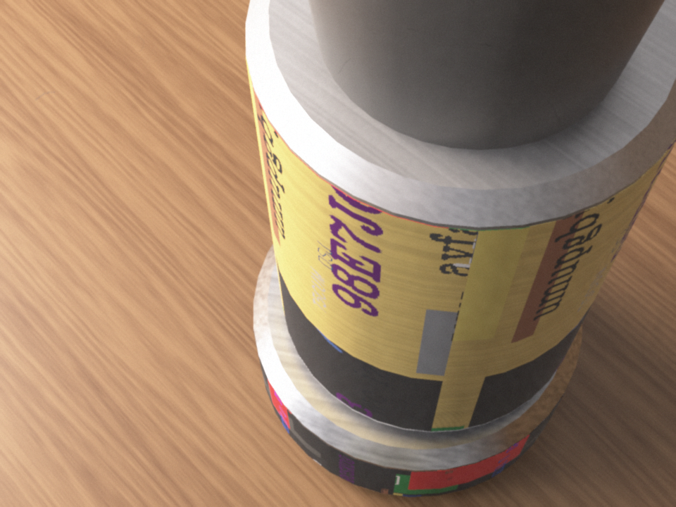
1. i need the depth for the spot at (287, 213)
Measured from the camera, the spot at (287, 213) is 7.1 inches away.
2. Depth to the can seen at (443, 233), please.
The estimated depth of the can seen at (443, 233) from the camera is 6.0 inches.
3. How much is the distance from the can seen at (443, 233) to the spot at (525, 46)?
Measured in 3D, the distance from the can seen at (443, 233) to the spot at (525, 46) is 1.4 inches.
